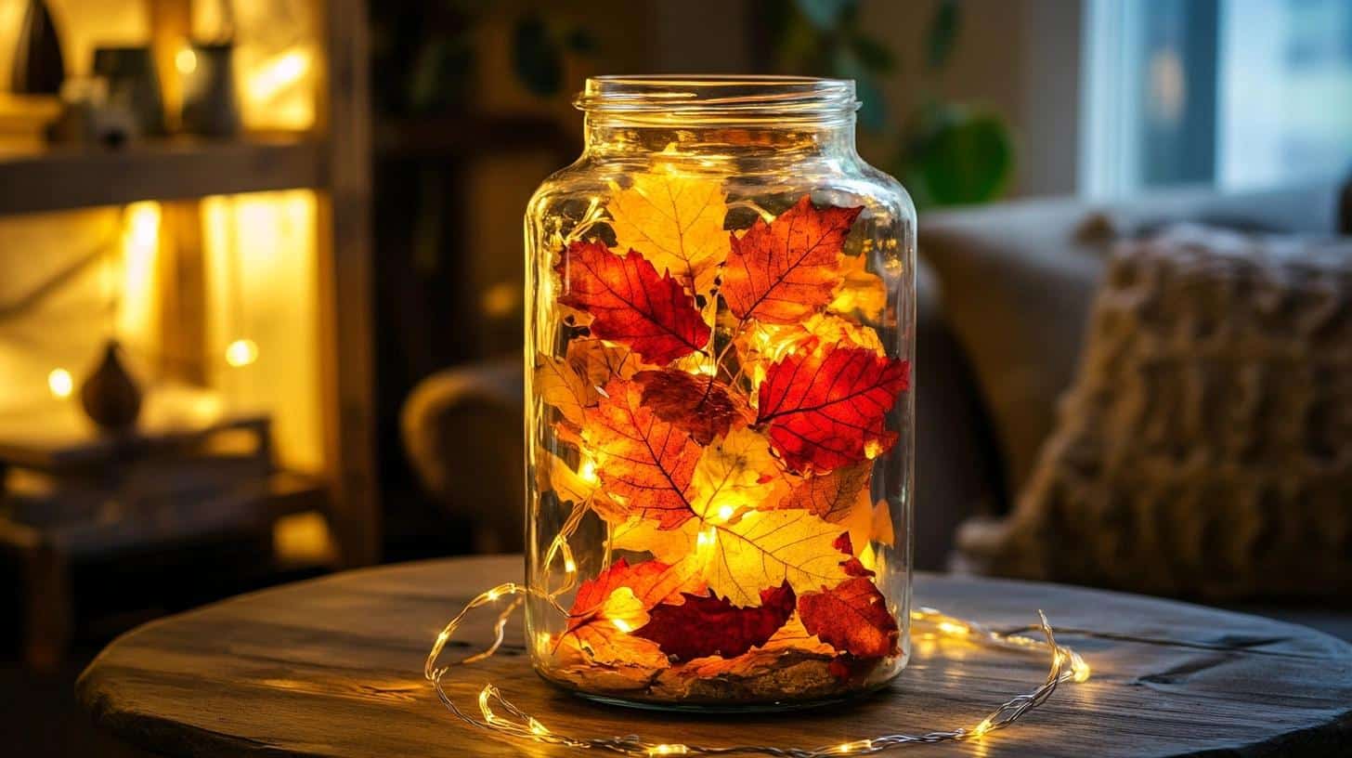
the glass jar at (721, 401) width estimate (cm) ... 15.4
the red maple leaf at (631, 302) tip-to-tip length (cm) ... 6.7
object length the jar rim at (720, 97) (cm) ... 11.3
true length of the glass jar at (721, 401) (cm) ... 24.9
